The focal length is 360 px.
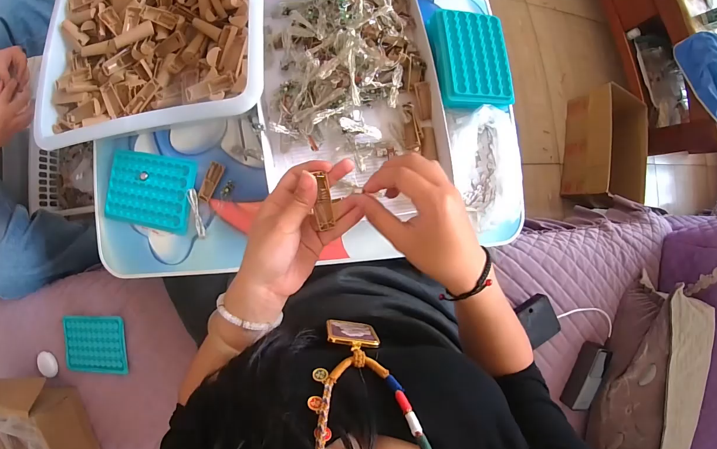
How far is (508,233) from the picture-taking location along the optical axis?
453mm

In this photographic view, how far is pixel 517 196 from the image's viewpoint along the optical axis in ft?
1.51

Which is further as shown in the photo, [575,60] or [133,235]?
[575,60]

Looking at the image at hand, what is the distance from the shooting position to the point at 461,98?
0.41 meters

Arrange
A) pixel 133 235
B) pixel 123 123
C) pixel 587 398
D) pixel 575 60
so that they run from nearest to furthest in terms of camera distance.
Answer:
1. pixel 123 123
2. pixel 133 235
3. pixel 587 398
4. pixel 575 60

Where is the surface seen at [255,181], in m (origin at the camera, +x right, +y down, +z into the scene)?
(-0.126, -0.053, 0.425)

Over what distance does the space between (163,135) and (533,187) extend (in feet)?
3.51

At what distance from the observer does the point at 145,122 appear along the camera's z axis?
29.8cm

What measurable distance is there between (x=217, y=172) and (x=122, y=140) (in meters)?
0.15

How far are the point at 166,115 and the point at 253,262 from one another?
0.17 m

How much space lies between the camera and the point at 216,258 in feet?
1.39

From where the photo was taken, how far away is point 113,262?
15.94 inches

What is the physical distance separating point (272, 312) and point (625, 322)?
0.66 m

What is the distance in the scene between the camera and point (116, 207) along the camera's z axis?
399 millimetres

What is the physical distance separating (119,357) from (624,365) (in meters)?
0.91

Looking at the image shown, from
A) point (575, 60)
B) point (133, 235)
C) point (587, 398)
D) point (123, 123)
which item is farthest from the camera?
point (575, 60)

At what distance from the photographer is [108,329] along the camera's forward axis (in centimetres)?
46.5

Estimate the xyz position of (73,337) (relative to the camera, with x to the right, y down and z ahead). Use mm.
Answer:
(-478, 191, 445)

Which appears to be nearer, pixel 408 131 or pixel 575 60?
pixel 408 131

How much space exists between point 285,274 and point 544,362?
525mm

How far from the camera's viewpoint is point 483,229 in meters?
0.43

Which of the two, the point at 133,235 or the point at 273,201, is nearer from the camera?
the point at 273,201

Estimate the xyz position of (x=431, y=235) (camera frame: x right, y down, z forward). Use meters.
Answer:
(0.053, 0.008, 0.261)
